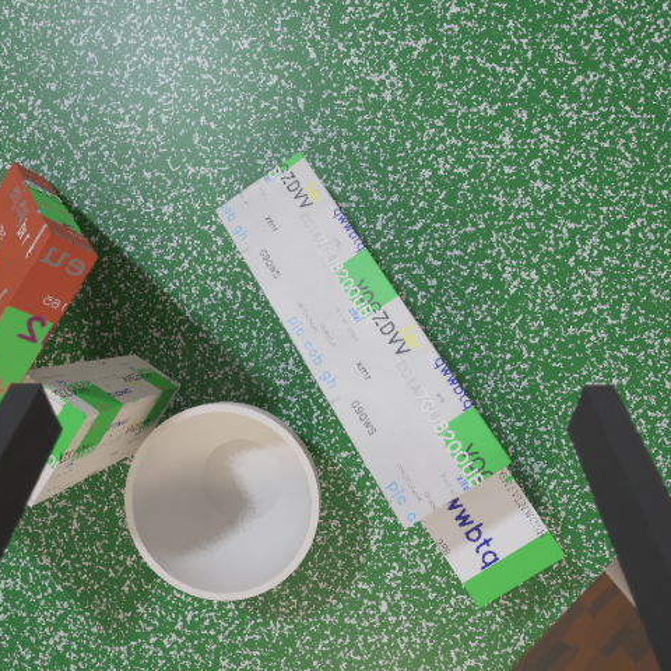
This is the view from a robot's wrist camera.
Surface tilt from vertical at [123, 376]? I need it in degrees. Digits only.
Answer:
0
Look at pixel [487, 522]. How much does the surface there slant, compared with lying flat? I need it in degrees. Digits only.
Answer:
0
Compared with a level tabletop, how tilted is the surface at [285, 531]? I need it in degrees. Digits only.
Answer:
50
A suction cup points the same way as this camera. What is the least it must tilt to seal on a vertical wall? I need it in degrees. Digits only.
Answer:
84
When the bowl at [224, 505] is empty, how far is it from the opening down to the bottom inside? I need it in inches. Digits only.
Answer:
1.7
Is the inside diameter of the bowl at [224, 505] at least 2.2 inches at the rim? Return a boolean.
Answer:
true
